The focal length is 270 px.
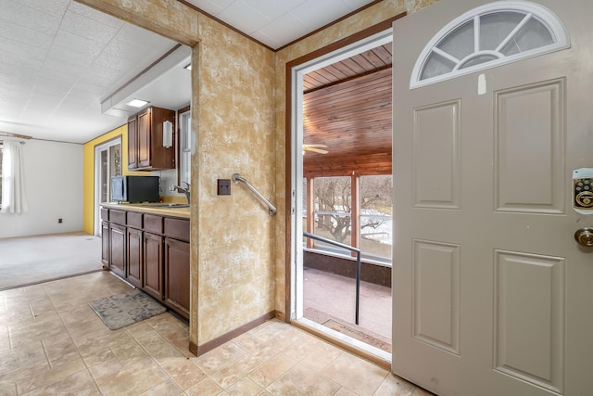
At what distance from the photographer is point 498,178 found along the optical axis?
124cm

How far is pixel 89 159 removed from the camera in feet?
21.5

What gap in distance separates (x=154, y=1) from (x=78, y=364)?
7.33ft

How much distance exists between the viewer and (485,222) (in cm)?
128

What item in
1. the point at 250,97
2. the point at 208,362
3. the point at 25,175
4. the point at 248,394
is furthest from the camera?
the point at 25,175

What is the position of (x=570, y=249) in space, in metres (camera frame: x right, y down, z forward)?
(1.10, 0.21, 1.09)

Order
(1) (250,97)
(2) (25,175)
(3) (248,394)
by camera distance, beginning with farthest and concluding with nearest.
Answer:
(2) (25,175), (1) (250,97), (3) (248,394)

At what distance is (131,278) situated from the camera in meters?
2.98

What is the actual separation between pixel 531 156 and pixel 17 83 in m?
4.71

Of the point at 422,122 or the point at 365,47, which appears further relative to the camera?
the point at 365,47

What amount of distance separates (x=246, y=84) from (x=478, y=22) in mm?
1463

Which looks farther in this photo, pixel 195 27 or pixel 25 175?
pixel 25 175

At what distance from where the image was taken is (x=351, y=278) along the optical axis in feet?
19.0

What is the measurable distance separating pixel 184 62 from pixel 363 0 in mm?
1539

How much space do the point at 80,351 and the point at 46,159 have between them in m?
6.59

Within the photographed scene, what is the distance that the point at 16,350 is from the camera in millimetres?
1841

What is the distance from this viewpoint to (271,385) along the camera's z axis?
1521 millimetres

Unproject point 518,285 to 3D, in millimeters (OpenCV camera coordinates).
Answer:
(994, 390, 1209)

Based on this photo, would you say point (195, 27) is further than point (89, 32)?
No

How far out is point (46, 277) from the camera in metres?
3.33

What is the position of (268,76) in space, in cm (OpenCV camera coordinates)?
(-23, -100, 222)

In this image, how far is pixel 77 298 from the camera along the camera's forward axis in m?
2.73

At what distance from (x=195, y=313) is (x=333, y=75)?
2.29 metres
